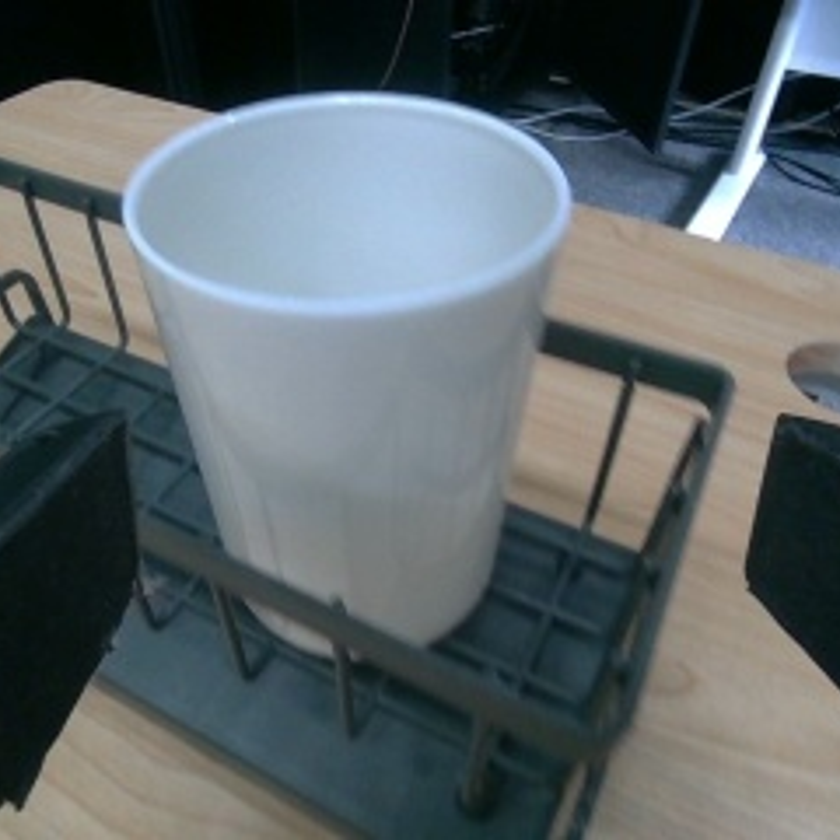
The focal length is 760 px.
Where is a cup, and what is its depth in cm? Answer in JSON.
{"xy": [348, 218], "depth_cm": 16.5}
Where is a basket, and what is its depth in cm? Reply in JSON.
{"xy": [442, 740], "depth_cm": 18.5}
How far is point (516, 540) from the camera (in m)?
0.202
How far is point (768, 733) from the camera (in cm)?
20.7
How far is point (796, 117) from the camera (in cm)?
176.3
